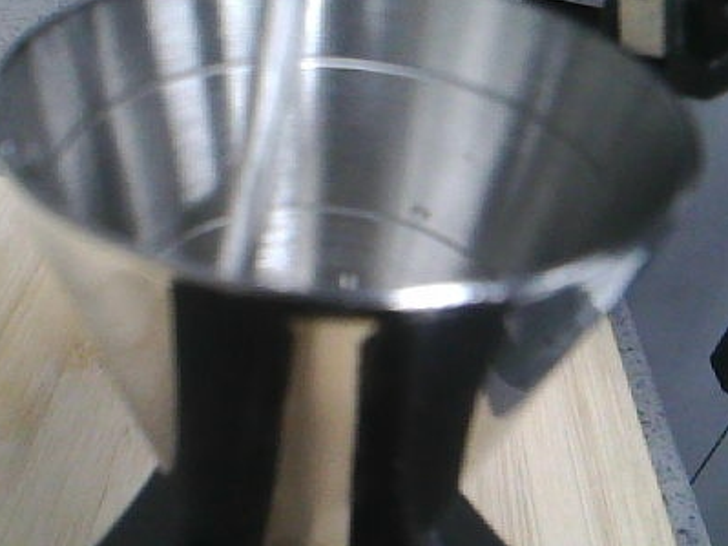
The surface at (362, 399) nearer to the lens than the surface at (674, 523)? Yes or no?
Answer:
yes
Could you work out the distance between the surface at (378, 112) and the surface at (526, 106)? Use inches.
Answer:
It comes to 0.8 inches.
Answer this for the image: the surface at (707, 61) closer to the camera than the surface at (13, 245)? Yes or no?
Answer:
yes
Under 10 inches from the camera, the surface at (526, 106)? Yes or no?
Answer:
yes
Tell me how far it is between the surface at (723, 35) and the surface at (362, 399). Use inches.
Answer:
2.9 inches or so.
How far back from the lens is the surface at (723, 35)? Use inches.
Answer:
Looks like 4.3 inches.
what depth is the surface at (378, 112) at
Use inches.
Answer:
Approximately 4.8 inches.
